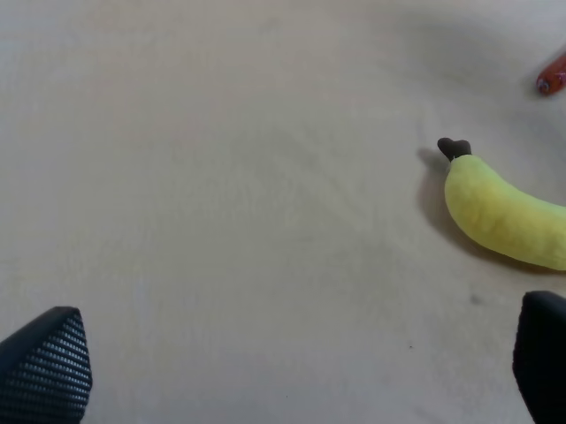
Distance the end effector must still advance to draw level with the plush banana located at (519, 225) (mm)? 251 mm or so.
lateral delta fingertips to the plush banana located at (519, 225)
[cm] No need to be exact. Roughly 17 cm to the right for the plush banana located at (519, 225).
